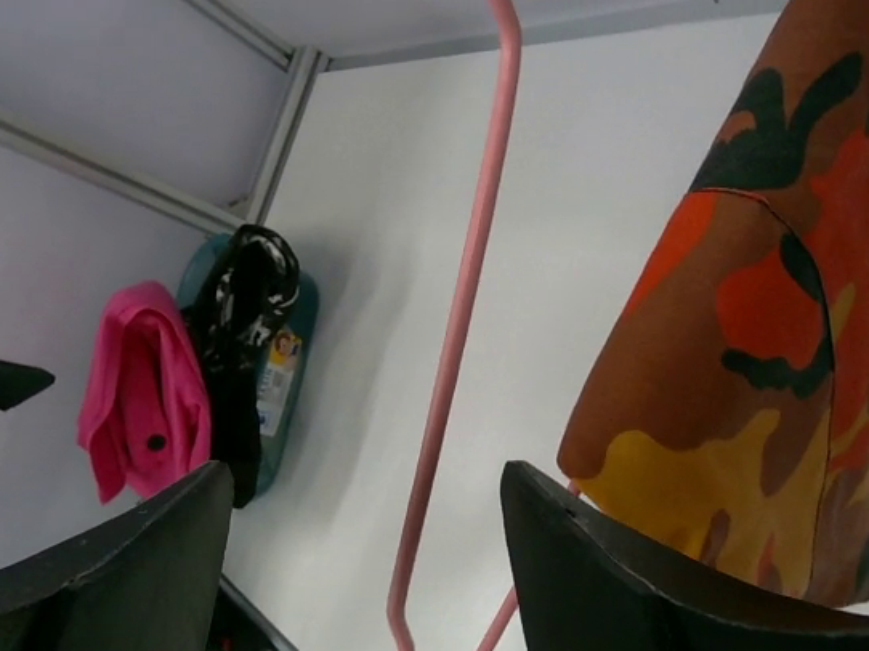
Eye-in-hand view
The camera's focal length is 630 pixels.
### Say whether the arm needs to shift left or right to align with the camouflage cloth at (x=767, y=364).
right

### What's the remaining forward stroke to the camouflage cloth at (x=767, y=364)? (Unit: meters) Digits only.
0.051

